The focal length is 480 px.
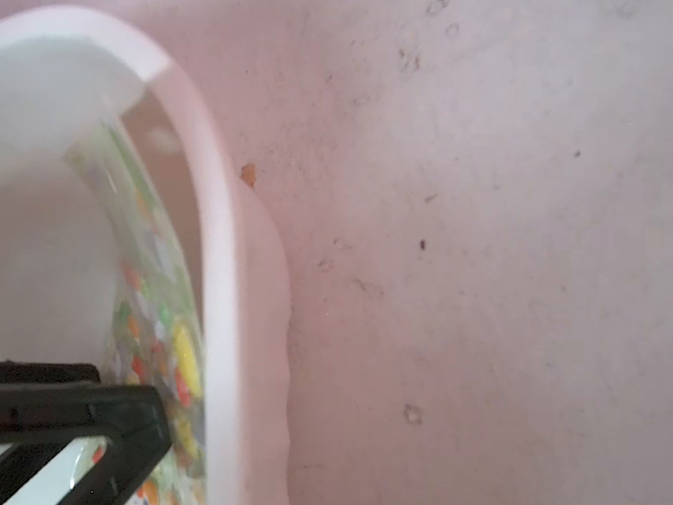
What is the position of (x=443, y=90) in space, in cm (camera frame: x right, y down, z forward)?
(2.5, -3.8, 13.9)

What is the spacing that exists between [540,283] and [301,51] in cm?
8.9

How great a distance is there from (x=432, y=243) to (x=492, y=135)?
2.8 cm

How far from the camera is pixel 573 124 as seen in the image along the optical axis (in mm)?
130

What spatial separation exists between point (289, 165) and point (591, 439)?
0.097 meters

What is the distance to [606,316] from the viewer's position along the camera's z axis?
0.394 ft

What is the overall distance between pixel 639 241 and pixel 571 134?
0.088 ft

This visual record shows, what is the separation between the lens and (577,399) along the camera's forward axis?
0.118 metres

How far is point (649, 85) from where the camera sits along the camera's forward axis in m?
0.128

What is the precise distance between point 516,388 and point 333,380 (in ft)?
0.141

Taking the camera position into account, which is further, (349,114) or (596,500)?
(349,114)

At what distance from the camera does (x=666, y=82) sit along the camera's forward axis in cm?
12.7

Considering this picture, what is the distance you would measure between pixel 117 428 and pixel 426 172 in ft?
0.331

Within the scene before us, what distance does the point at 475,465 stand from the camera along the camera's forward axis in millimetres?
119

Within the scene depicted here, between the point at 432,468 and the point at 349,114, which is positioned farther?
the point at 349,114

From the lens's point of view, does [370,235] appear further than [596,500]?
Yes

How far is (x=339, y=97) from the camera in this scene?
0.478 ft

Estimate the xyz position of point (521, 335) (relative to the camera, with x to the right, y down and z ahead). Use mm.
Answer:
(41, 19, 123)

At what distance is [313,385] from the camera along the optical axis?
0.132 m

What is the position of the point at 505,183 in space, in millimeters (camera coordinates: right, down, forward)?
(38, -15, 130)

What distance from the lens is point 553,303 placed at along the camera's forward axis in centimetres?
12.3
